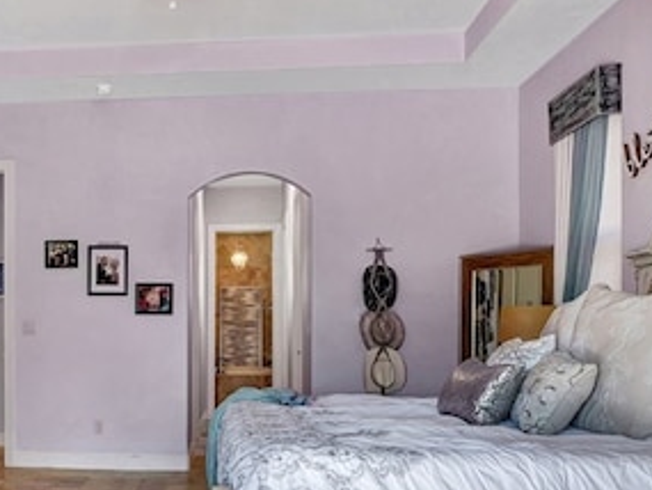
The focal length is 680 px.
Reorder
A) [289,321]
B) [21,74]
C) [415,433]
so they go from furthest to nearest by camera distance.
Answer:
[289,321]
[21,74]
[415,433]

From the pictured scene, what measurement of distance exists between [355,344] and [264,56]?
2240mm

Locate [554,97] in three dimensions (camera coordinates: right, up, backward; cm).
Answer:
(141, 92, -506)

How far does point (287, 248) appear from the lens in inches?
320

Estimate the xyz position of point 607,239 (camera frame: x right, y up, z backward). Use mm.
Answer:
(1509, -3, -4317)

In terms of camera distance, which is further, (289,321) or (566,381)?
(289,321)

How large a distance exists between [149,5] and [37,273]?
2241 millimetres

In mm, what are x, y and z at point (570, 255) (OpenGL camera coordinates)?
(1433, -97, -4654)

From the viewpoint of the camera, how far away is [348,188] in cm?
558

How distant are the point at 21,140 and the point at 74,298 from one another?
1348 millimetres

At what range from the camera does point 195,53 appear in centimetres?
496

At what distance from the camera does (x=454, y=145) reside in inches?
224

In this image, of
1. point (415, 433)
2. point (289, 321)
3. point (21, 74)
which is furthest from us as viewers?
point (289, 321)

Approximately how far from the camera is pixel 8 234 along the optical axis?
518 cm

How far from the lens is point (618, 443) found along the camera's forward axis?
7.87 ft

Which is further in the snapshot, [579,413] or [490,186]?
[490,186]

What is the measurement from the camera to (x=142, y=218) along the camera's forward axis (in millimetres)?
5350

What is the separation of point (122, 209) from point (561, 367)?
11.9 feet

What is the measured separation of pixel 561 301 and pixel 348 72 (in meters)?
2.10

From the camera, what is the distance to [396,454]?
2.05 metres

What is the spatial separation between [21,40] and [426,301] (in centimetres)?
356

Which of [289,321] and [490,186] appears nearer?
[490,186]

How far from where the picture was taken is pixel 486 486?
2.01m
